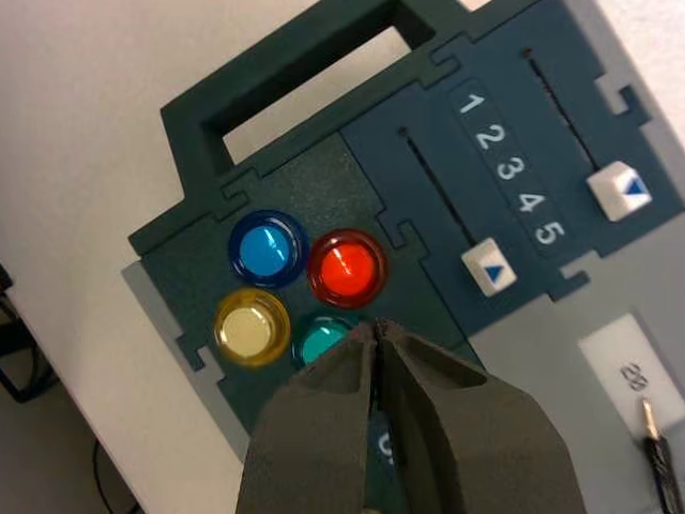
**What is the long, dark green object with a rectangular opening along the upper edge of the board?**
A carrying handle

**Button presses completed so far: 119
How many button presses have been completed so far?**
119 button presses

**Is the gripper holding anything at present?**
The gripper's fingers appear closed, and no object is visibly held between them.

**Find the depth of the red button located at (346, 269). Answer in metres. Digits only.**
0.177

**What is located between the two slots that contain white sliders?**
A column of printed numbers

